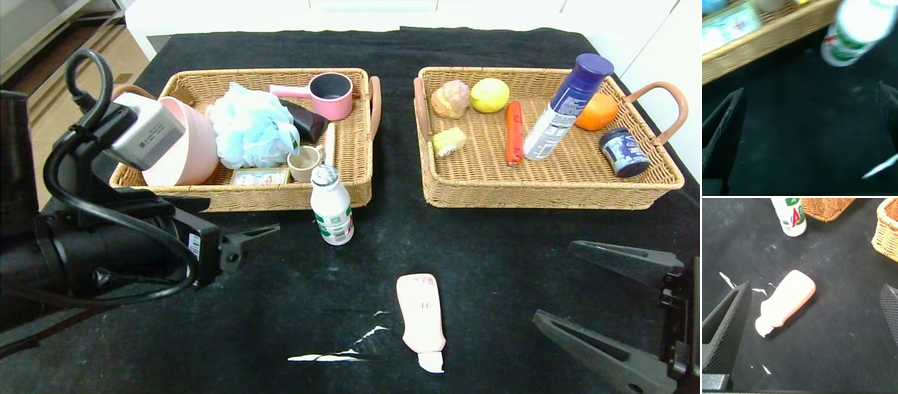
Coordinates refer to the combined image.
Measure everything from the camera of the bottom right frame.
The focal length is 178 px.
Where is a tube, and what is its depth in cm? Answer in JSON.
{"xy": [784, 301], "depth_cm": 27.7}
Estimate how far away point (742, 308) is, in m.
0.109
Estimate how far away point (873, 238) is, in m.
0.311
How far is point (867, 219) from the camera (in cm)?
34.4
